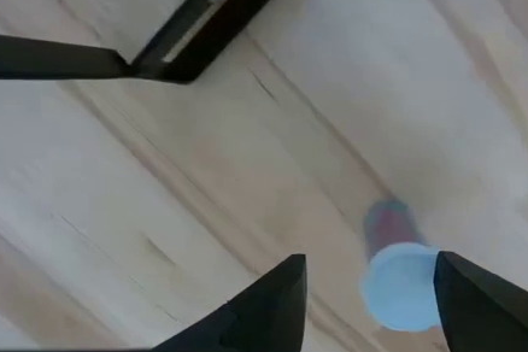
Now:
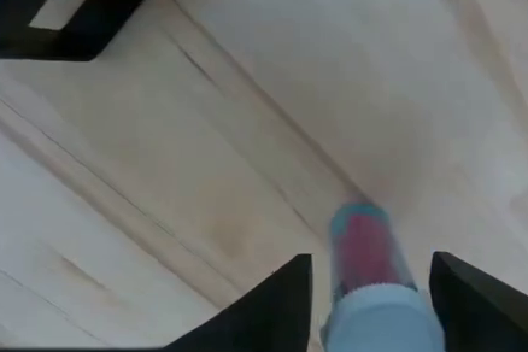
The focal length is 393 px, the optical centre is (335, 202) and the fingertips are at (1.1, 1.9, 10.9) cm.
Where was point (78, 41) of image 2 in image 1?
[184, 69]
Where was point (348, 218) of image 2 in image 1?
[380, 213]
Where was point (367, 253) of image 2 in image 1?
[393, 242]
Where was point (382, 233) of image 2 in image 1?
[407, 226]
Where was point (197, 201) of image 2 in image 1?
[256, 195]
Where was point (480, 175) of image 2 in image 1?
[489, 181]
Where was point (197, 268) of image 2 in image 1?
[250, 249]
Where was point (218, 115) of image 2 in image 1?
[280, 128]
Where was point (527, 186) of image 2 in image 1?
out of view
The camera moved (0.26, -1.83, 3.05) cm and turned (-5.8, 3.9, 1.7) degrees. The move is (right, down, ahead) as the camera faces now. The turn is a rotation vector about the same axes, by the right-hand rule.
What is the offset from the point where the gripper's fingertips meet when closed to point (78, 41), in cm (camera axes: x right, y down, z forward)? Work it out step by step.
Same point in image 1: (184, 69)
Lens distortion: small
Without the rotation = (184, 69) rotated by (5.8, -3.9, -1.7) degrees = (141, 23)
Disparity in x = 141 − 78 = 63 px
Pixels from centre = 141 − 335 = -194 px
Depth = (focal length × move right − pixels from centre × move ahead) / disparity = (393 × 0.26 − (-194) × 3.05) / 63 = (102.18 − (-591.7)) / 63 = 693.88 / 63 = 11.0 cm
Right of the camera = (x − centre x) × depth / focal length = (78 − 335) × 11.0 / 393 = -7.2 cm
Down from the camera = (y − centre y) × depth / focal length = (41 − 202) × 11.0 / 393 = -4.5 cm
From the fingertips = (right, down, depth) − fingertips = (-7.2, -4.5, 11.0) − (1.1, 1.9, 10.9) = (-8.3, -6.4, 0.1) cm
Is that point where the fingertips would close? no
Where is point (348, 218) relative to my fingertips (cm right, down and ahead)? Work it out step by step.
Same point in image 1: (380, 213)
Lens distortion: small
Without the rotation = (380, 213) rotated by (5.8, -3.9, -1.7) degrees = (353, 172)
Disparity in y = 172 − 218 = -46 px
Pixels from centre = 172 − 202 = -30 px
Depth = (focal length × move down − pixels from centre × move ahead) / disparity = (393 × (-1.83) − (-30) × 3.05) / (-46) = (-719.19 − (-91.5)) / (-46) = -627.69 / (-46) = 13.6 cm
Right of the camera = (x − centre x) × depth / focal length = (348 − 335) × 13.6 / 393 = 0.4 cm
Down from the camera = (y − centre y) × depth / focal length = (218 − 202) × 13.6 / 393 = 0.6 cm
From the fingertips = (right, down, depth) − fingertips = (0.4, 0.6, 13.6) − (1.1, 1.9, 10.9) = (-0.7, -1.3, 2.7) cm
Is that point where the fingertips would close? no
